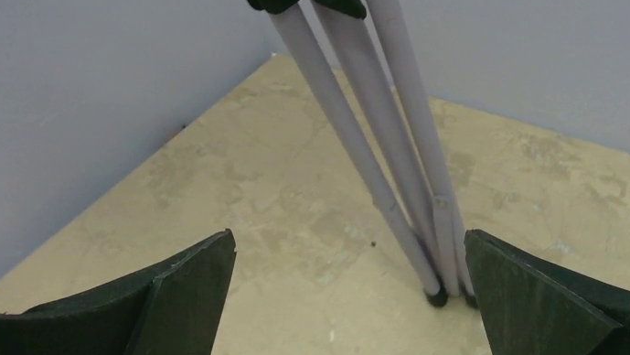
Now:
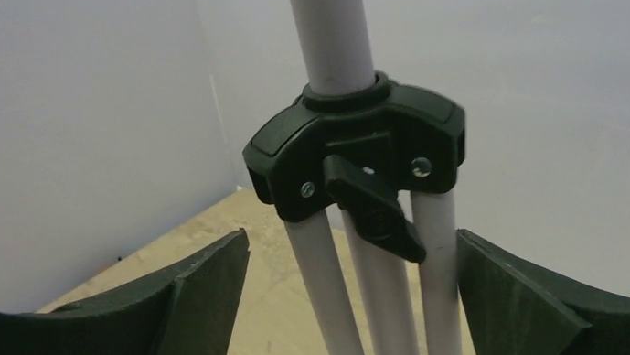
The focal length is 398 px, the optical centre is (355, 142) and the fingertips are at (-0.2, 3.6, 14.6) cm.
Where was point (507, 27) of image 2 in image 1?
out of view
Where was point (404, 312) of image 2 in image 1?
[383, 84]
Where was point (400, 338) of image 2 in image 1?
[390, 120]
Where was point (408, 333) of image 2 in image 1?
[390, 108]
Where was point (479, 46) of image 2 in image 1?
out of view
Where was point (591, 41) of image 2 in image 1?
out of view
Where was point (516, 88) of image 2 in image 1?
out of view
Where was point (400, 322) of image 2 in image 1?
[383, 99]
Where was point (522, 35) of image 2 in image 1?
out of view
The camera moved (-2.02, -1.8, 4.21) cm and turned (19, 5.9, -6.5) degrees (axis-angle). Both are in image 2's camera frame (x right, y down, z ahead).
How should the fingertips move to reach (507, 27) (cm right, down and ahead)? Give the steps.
Same point in image 1: out of view, so can't triangulate
Estimated depth ≈ 33.5 cm
Right of the camera = (x − centre x) × depth ÷ focal length = (507 − 355) × 33.5 ÷ 398 = 12.8 cm
Down from the camera = (y − centre y) × depth ÷ focal length = (27 − 142) × 33.5 ÷ 398 = -9.7 cm
Offset = (right, down, depth) − fingertips = (12.8, -9.7, 33.5) − (-0.2, 3.6, 14.6) = (13.0, -13.3, 18.9) cm
Is that point where the fingertips would close? no
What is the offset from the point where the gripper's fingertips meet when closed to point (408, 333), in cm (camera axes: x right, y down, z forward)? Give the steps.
Same point in image 1: (390, 108)
Lens distortion: small
Without the rotation = (390, 108) rotated by (-19, -5.9, 6.5) degrees = (345, 244)
Shift in y = 244 − 333 = -89 px
Pixels from centre = 244 − 142 = 102 px
Depth = (focal length × move down − pixels from centre × move ahead) ÷ shift = (398 × (-1.8) − 102 × 4.21) ÷ (-89) = (-716.4 − 429.42) ÷ (-89) = -1145.82 ÷ (-89) = 12.9 cm
Right of the camera = (x − centre x) × depth ÷ focal length = (408 − 355) × 12.9 ÷ 398 = 1.7 cm
Down from the camera = (y − centre y) × depth ÷ focal length = (333 − 142) × 12.9 ÷ 398 = 6.2 cm
Offset = (right, down, depth) − fingertips = (1.7, 6.2, 12.9) − (-0.2, 3.6, 14.6) = (1.9, 2.6, -1.7) cm
Is that point where the fingertips would close? maybe
